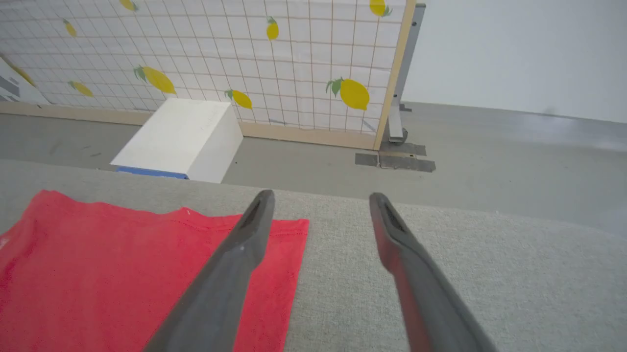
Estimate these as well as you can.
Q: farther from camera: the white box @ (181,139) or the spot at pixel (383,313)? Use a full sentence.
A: Comparing how far the white box @ (181,139) and the spot at pixel (383,313) are from the camera, the farther is the white box @ (181,139).
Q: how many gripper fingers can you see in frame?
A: two
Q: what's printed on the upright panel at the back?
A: It has yellow lemons with green leaves over a grid of thin lines on white.
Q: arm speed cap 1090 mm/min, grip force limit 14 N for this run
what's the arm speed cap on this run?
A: The arm speed cap is 1090 mm/min.
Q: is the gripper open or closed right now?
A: The gripper is open, with a clear gap between its fingers.
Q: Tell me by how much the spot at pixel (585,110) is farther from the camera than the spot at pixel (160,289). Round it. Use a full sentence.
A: From the camera, the spot at pixel (585,110) is more distant than the spot at pixel (160,289) by 53 centimeters.
